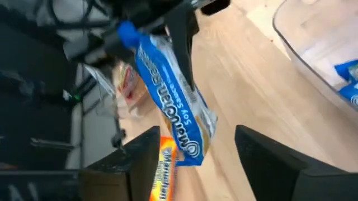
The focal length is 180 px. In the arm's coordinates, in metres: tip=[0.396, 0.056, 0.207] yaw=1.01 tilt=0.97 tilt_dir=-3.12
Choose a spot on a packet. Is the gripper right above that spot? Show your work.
Packet: pixel (174, 112)
Spot straight below the gripper: (277, 158)
Offset right in the picture ≈ -0.036 m
Offset up in the picture ≈ 0.026 m
Picture right, in the arm's axes = (cos(yaw), sin(yaw)) = (cos(1.01), sin(1.01)) = (0.532, 0.847)
Picture up, in the arm's axes = (-sin(yaw), cos(yaw)) = (-0.847, 0.532)
Move = offset right × picture right + offset up × picture up = -0.036 × (0.532, 0.847) + 0.026 × (-0.847, 0.532) = (-0.041, -0.017) m
Goal = tip + move = (0.396, 0.056) + (-0.041, -0.017) = (0.355, 0.039) m
Length of the move = √((-0.041)² + (-0.017)²) = 0.044 m
Lined up (within 0.02 m)? 0.044 ≥ 0.02, so no
